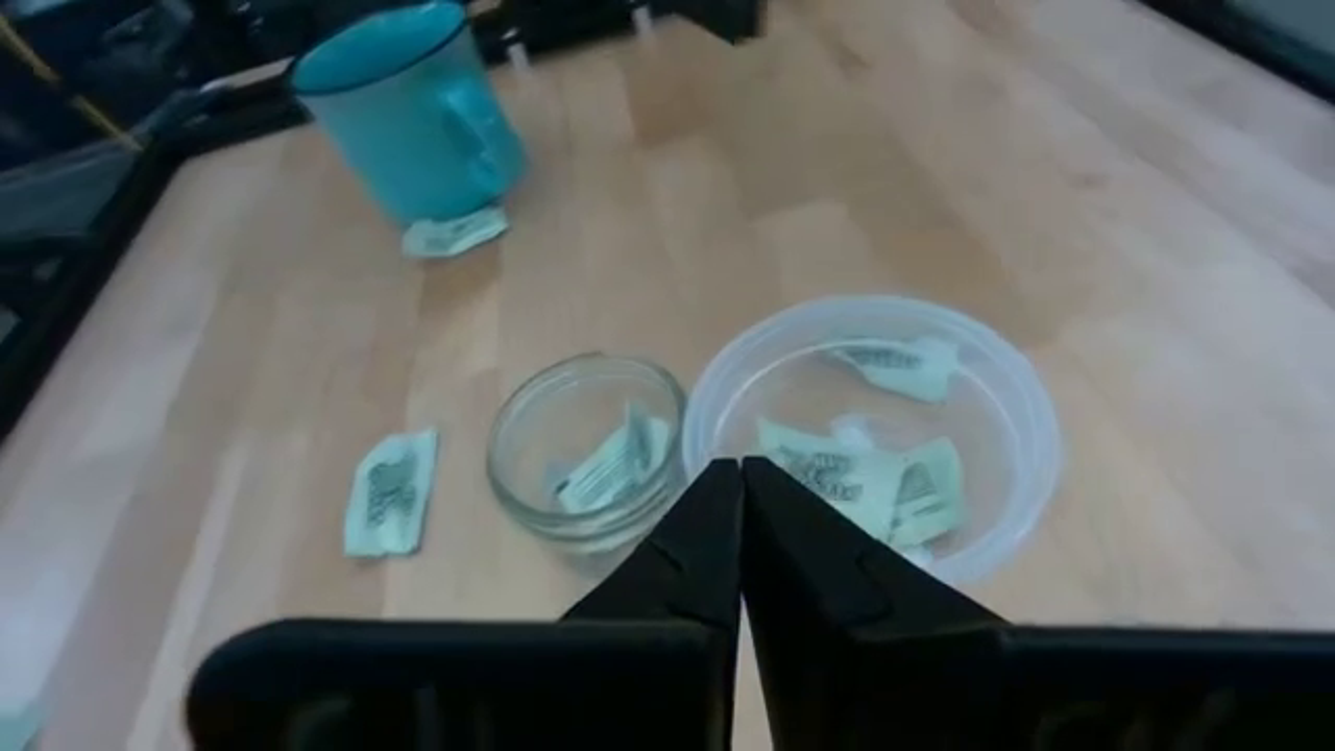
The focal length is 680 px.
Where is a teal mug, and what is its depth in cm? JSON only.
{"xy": [414, 122], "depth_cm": 36.4}
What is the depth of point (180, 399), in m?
0.362
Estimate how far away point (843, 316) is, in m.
0.236
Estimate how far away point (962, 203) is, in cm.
33.6
